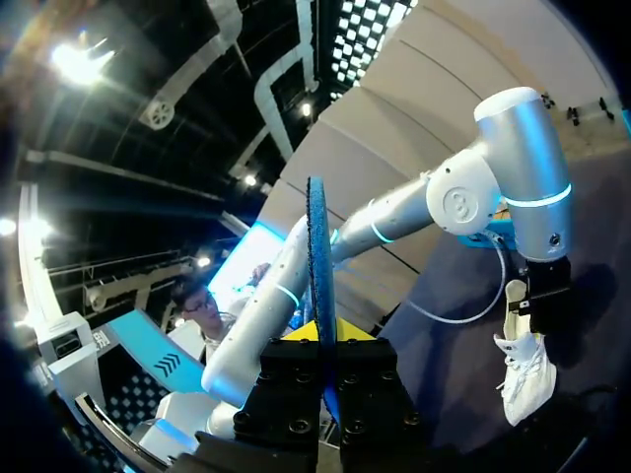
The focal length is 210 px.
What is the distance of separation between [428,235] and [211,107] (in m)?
5.174

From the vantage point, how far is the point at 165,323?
5.096 meters

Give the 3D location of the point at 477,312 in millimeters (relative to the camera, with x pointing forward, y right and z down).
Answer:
(477, 439, 209)

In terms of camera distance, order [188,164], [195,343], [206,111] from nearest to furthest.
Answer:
1. [195,343]
2. [206,111]
3. [188,164]

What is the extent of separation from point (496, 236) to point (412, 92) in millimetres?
2076

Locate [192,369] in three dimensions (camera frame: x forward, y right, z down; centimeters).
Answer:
(170.1, -160.7, 148.8)

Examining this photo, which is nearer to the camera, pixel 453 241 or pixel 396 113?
pixel 453 241

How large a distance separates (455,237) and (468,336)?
0.486 metres

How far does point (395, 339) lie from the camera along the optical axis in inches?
30.68

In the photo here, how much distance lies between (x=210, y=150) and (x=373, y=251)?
5.050 m

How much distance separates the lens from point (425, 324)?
2.210 feet

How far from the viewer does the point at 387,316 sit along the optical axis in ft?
7.122

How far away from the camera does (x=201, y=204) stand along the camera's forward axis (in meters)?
5.413

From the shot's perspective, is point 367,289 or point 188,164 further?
point 188,164

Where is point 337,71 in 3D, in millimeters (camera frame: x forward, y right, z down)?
(4389, 221, -4814)

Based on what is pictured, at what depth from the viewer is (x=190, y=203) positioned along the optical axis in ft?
16.393

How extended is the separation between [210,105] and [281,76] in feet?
6.924

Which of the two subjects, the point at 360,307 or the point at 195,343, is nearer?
the point at 360,307

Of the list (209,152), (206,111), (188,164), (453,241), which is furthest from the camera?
(209,152)

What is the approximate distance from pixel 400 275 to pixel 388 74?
2.213 meters

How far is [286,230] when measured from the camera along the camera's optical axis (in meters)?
2.029

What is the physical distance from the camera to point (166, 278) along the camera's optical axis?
5.306 metres

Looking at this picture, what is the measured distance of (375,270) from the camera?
203.2 centimetres
